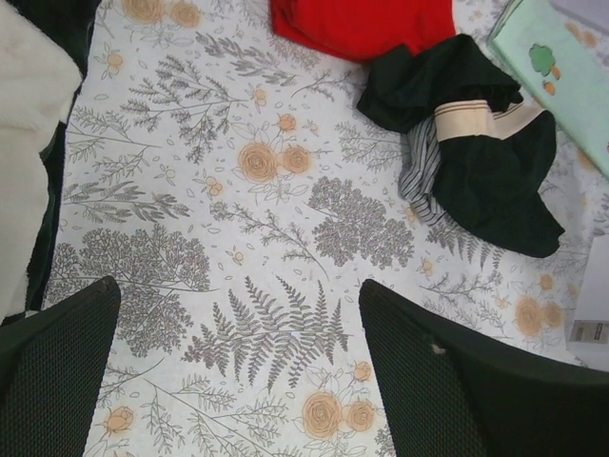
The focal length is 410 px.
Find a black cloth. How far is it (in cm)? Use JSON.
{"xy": [442, 76], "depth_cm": 41.4}
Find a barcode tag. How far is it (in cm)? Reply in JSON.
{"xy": [590, 330], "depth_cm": 46.6}
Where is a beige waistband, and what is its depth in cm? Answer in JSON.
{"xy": [464, 118], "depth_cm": 39.6}
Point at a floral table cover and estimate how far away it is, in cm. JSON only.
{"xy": [237, 211], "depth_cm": 37.2}
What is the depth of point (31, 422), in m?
0.088
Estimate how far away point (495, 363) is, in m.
0.075
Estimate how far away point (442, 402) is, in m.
0.088
